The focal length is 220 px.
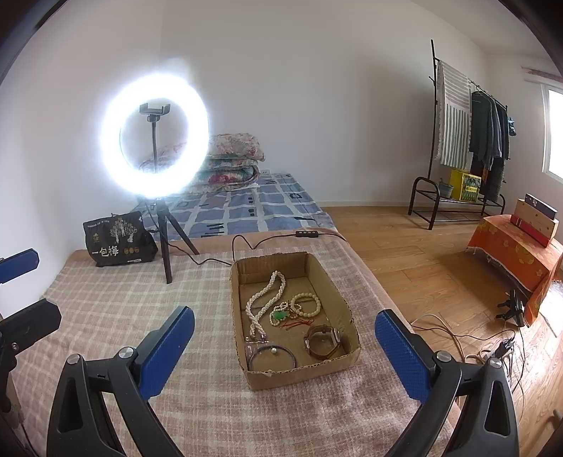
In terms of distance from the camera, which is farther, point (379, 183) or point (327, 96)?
point (379, 183)

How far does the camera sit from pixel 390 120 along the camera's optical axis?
5.253ft

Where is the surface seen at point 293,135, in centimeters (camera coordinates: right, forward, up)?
(9.3, 159.8, 72.5)

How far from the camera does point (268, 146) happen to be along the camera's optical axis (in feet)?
5.29

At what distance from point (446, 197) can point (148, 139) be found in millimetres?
2417

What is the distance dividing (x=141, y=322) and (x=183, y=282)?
0.15 m

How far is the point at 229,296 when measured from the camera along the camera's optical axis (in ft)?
1.42

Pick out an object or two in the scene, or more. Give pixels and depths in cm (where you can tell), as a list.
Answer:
- cardboard box (330, 291): 37.4 cm
- green pendant (281, 316): 37.0 cm
- long white bead necklace (264, 299)
- brown watch (321, 340): 32.1 cm
- pale bead bracelet (309, 304)
- checked blanket (138, 302): 39.4 cm

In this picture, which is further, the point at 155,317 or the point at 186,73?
the point at 186,73

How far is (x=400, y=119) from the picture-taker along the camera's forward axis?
160.0 centimetres

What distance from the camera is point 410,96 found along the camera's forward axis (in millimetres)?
1500

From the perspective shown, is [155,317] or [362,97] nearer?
[155,317]

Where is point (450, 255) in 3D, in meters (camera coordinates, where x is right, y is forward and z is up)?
(1.143, 1.142, -0.157)

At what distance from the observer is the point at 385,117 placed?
1.58 meters

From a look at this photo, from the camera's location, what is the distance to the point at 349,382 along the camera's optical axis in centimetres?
25.2

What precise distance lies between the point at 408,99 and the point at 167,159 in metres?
2.02

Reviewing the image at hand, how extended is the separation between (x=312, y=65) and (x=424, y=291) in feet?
5.62

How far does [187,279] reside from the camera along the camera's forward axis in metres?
0.48
